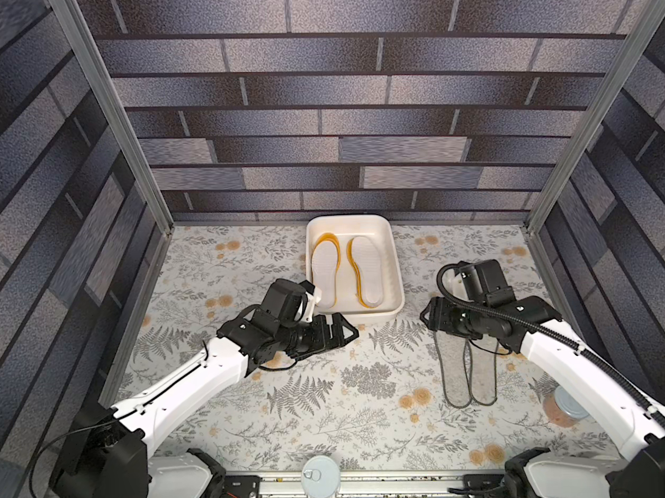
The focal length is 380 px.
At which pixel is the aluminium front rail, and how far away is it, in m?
(401, 494), 0.774 m
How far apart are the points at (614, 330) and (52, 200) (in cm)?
127.6
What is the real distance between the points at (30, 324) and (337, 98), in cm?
81.5
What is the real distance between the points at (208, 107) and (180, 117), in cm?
8.4
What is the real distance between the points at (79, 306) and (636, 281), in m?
1.234
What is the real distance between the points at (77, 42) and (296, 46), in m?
0.463
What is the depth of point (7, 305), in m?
0.657
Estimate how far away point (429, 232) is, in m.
1.217
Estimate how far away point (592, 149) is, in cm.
100.6
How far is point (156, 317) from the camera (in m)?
1.025
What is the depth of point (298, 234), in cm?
121.1
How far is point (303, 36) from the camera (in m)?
0.853
